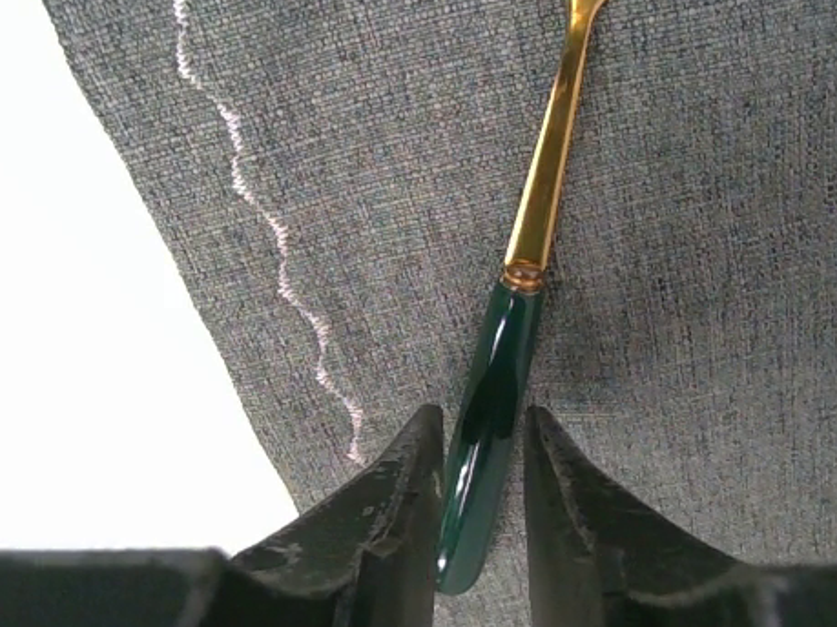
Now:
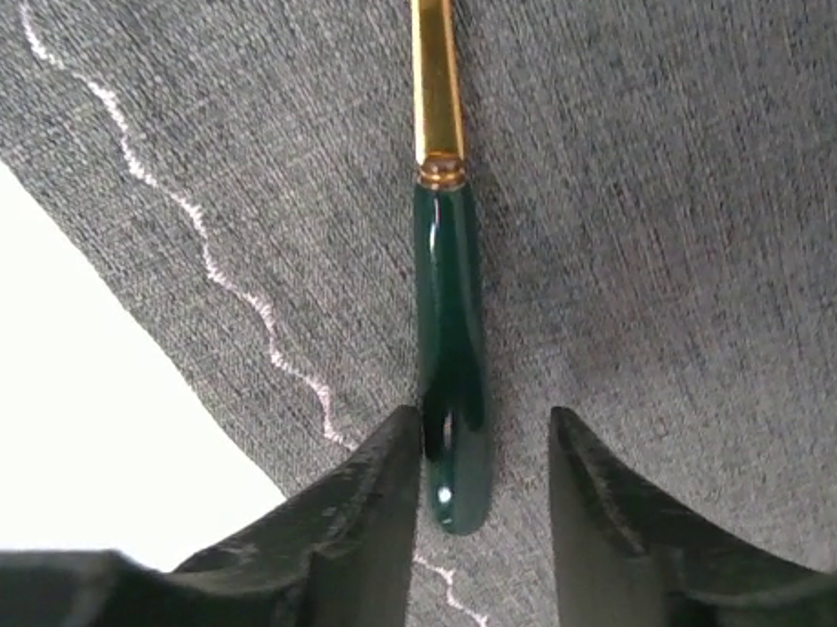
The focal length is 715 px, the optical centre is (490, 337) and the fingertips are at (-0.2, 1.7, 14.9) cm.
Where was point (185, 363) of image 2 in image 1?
[236, 366]
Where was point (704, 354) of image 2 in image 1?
[710, 447]
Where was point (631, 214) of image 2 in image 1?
[670, 308]
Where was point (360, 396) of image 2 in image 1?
[389, 425]
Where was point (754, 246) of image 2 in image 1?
[772, 357]
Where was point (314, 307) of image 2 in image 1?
[367, 335]
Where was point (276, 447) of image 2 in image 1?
[301, 459]
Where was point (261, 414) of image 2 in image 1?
[296, 426]
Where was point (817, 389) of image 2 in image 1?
[802, 491]
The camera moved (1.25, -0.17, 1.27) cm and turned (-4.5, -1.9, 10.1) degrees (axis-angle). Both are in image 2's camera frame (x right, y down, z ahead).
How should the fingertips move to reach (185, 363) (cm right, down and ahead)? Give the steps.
Match in image 1: (236, 366)
Lens distortion: small
Corrected for the turn = (236, 366) rotated by (4.5, 1.9, -10.1) degrees = (267, 352)
Parallax in x = 267 − 185 = 82 px
Pixels from centre = 267 − 490 = -223 px
Depth = (focal length × move right − pixels from centre × move ahead) / parallax = (715 × 1.25 − (-223) × 1.27) / 82 = (893.75 − (-283.21)) / 82 = 1176.96 / 82 = 14.4 cm
Right of the camera = (x − centre x) × depth / focal length = (185 − 490) × 14.4 / 715 = -6.1 cm
Down from the camera = (y − centre y) × depth / focal length = (363 − 337) × 14.4 / 715 = 0.5 cm
From the fingertips = (right, down, depth) − fingertips = (-6.1, 0.5, 14.4) − (-0.2, 1.7, 14.9) = (-5.9, -1.2, -0.5) cm
Would the fingertips close on that exact spot? no
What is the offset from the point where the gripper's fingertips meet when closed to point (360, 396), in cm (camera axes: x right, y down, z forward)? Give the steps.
Match in image 1: (389, 425)
Lens distortion: small
Corrected for the turn = (389, 425) rotated by (4.5, 1.9, -10.1) degrees = (425, 383)
Parallax in x = 425 − 360 = 65 px
Pixels from centre = 425 − 490 = -65 px
Depth = (focal length × move right − pixels from centre × move ahead) / parallax = (715 × 1.25 − (-65) × 1.27) / 65 = (893.75 − (-82.55)) / 65 = 976.3 / 65 = 15.0 cm
Right of the camera = (x − centre x) × depth / focal length = (360 − 490) × 15.0 / 715 = -2.7 cm
Down from the camera = (y − centre y) × depth / focal length = (396 − 337) × 15.0 / 715 = 1.2 cm
From the fingertips = (right, down, depth) − fingertips = (-2.7, 1.2, 15.0) − (-0.2, 1.7, 14.9) = (-2.5, -0.5, 0.1) cm
Would the fingertips close on that exact spot? maybe
